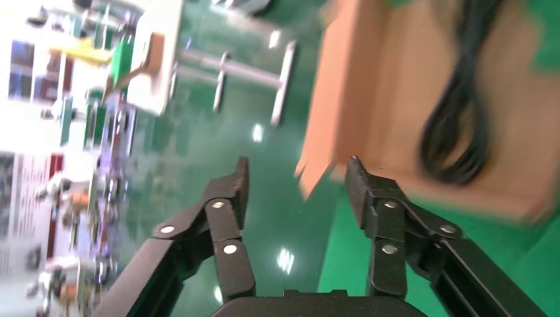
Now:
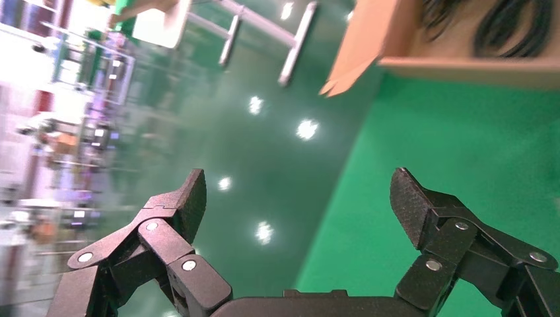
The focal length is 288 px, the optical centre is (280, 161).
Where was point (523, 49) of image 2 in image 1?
[467, 163]
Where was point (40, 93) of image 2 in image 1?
[52, 158]
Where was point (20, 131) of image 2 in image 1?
[37, 196]
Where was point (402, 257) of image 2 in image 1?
out of view
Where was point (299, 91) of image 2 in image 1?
[293, 127]
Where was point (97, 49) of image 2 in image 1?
[99, 106]
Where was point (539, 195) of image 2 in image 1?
out of view
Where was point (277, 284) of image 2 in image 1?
out of view
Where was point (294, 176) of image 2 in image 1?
[301, 212]
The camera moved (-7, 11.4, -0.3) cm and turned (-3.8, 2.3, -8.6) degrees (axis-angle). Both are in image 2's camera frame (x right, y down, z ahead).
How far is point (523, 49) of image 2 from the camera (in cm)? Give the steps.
Same point in image 1: (467, 163)
Lens distortion: small
With the camera's turn undone = (467, 163) rotated by (3.8, -2.3, 8.6) degrees = (450, 171)
Parallax in y = 171 - 49 = 122 px
Pixels from centre = 171 - 161 = 10 px
Depth = (focal length · move down - pixels from centre · move ahead) / parallax = (288 · 11.4 - 10 · (-0.3)) / 122 = (3283.2 - (-3)) / 122 = 3286.2 / 122 = 26.9 cm
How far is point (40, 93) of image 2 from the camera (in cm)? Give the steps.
Same point in image 1: (52, 158)
Lens distortion: small
With the camera's turn undone = (52, 158) rotated by (3.8, -2.3, 8.6) degrees = (36, 102)
Parallax in y = 102 - 93 = 9 px, too small to triangulate
Estimated depth ≈ 429.5 cm
